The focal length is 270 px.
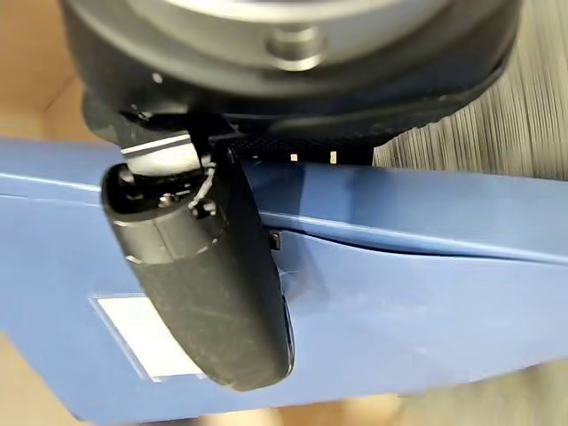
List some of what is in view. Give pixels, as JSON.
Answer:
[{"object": "white label", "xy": [145, 337]}]

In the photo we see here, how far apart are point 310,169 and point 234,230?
0.053 meters

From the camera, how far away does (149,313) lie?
0.429 ft

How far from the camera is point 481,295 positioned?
0.106m

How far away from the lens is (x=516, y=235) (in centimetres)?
9.5

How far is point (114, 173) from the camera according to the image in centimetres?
6.2

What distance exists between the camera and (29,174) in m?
0.089

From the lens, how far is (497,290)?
104 mm

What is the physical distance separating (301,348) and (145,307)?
0.079m

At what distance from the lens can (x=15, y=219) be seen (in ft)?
0.330

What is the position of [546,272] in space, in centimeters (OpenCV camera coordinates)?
(9.4, 1.8, 9.5)

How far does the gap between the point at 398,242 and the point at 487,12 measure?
0.215ft

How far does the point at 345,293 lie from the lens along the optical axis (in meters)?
0.109

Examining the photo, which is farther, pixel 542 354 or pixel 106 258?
pixel 542 354

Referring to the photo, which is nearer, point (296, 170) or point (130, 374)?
point (296, 170)

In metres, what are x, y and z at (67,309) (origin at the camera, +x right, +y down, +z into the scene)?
(-0.104, 0.043, 0.130)

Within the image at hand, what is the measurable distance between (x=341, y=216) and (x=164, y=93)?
0.064m

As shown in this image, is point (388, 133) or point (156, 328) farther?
point (156, 328)
